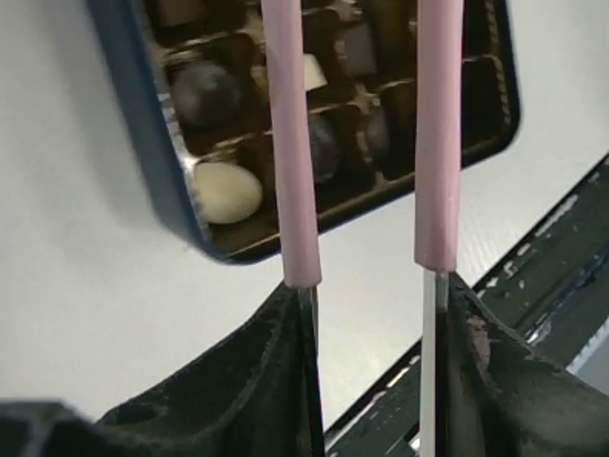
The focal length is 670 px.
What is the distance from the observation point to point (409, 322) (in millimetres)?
408

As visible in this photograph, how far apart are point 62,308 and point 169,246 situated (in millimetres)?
53

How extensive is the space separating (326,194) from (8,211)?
133 millimetres

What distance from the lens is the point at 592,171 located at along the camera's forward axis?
0.47 m

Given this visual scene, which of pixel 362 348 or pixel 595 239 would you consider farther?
pixel 595 239

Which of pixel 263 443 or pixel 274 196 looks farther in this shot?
pixel 274 196

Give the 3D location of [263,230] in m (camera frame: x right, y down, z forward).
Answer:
(-0.017, 0.000, 0.297)

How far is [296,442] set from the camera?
93 mm

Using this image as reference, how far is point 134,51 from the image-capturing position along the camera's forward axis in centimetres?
24.6

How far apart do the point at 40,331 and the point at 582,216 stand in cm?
35.9

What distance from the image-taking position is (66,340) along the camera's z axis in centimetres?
31.0

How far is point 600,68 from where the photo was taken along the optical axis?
446 mm

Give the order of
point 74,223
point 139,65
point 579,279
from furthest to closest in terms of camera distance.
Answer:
point 579,279 > point 74,223 > point 139,65

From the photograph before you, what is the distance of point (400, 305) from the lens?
0.40m

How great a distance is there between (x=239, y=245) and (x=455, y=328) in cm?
19.0

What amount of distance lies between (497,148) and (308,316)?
9.88 inches

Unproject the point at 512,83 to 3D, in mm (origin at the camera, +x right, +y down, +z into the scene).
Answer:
(110, -76, 335)

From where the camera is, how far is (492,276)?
0.43 m

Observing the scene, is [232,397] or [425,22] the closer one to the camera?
[232,397]

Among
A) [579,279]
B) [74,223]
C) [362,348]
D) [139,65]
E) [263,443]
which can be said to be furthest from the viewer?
[579,279]

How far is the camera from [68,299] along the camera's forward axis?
0.31 metres

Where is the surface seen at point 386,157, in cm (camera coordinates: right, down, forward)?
(4.0, -3.4, 31.8)

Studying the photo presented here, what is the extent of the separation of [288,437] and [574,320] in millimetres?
449
